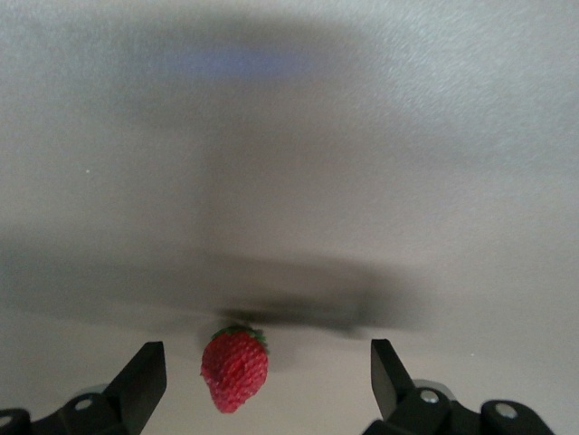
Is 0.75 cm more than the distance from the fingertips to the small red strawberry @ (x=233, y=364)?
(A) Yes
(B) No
(B)
